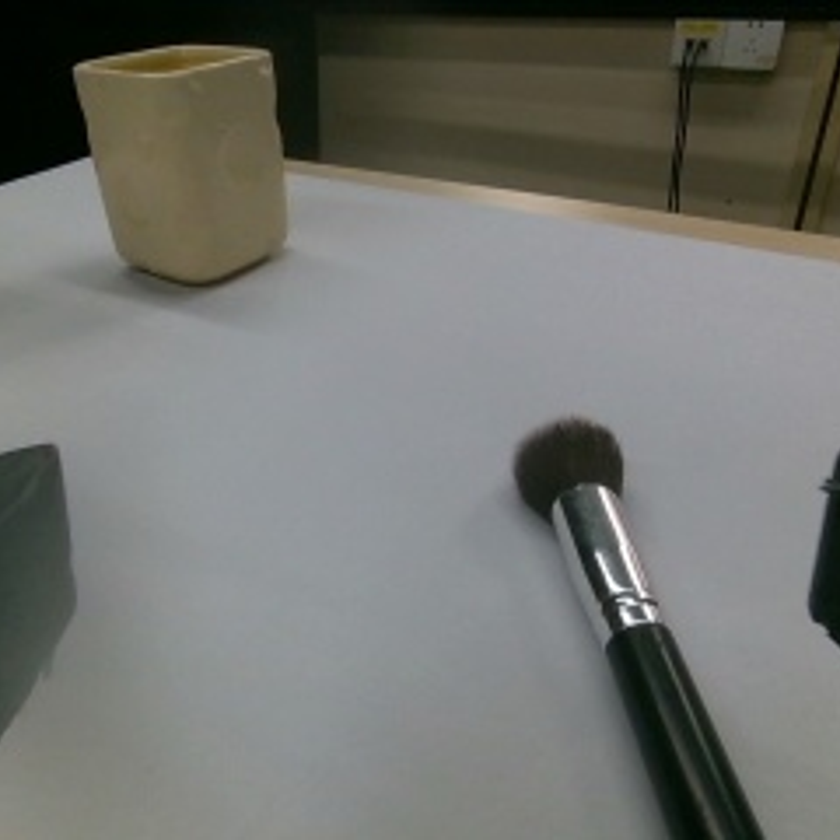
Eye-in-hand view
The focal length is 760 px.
Measured from the camera, the brush is 0.230 meters away.
A grasp on the cup requires a jaw opening of about 0.096 meters.
